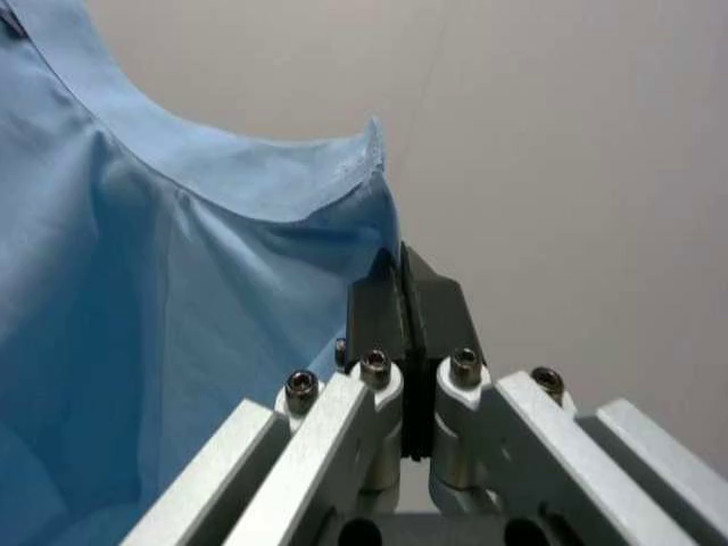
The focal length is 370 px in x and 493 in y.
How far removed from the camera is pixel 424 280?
0.406 ft

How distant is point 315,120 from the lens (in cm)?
91.0

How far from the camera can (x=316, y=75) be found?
35.70 inches

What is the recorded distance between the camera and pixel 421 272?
12.7 centimetres

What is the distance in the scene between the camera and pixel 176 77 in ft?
3.018

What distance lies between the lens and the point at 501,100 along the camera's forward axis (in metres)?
0.782
